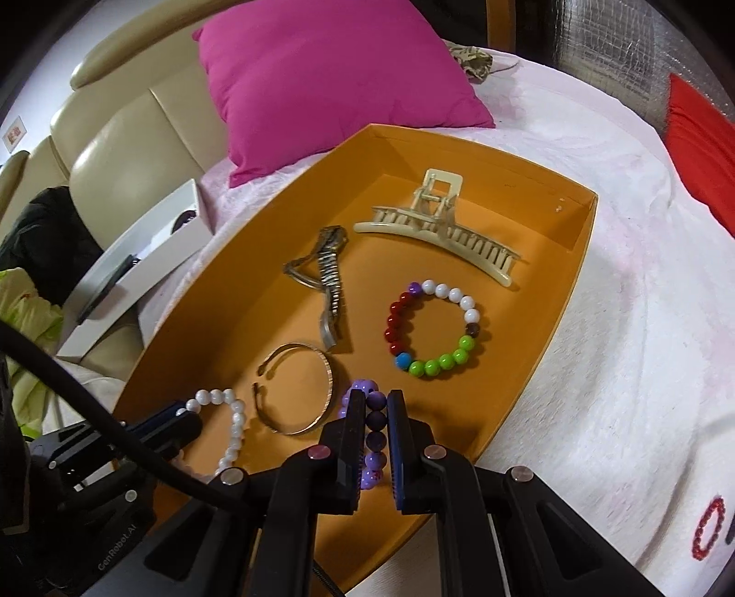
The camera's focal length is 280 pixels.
Let me know the depth of pixel (407,380).
=> ~163 mm
does pixel (279,109) exceed 150 mm in distance from the camera
=> yes
Guess how far pixel (448,385) is from the lens.
=> ~157 mm
Which is closer to the camera if you compare pixel (433,314) and pixel (231,328)?
=> pixel (433,314)
What is the distance between the camera and pixel (168,509)?
=> ~136 mm
